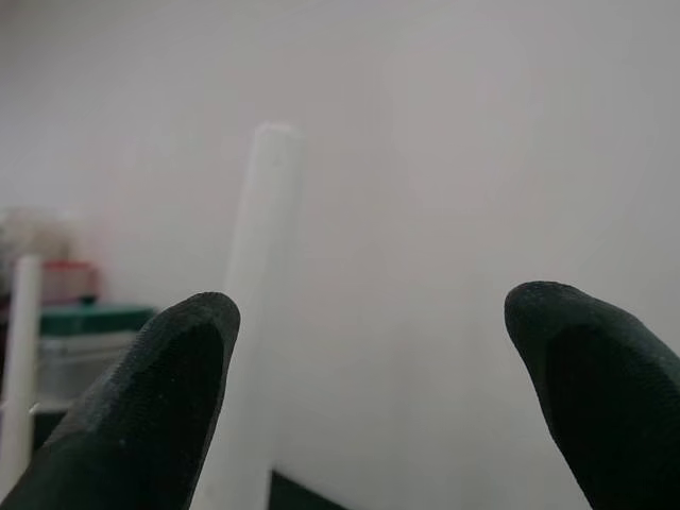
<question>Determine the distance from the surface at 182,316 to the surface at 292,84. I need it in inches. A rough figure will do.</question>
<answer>34 in</answer>
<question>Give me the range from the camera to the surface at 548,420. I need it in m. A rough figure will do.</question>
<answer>0.08 m</answer>
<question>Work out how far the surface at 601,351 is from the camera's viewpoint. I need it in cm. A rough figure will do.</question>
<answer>7 cm</answer>
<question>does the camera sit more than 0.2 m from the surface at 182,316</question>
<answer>nope</answer>
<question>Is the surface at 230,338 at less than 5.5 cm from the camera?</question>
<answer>nope</answer>
